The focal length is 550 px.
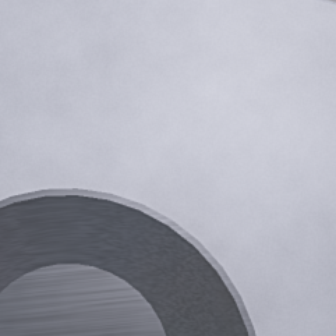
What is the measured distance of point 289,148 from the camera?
27.4 cm

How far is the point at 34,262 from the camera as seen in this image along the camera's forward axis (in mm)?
256

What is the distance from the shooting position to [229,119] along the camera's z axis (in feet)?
0.892

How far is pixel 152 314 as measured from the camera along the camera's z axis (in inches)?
10.36
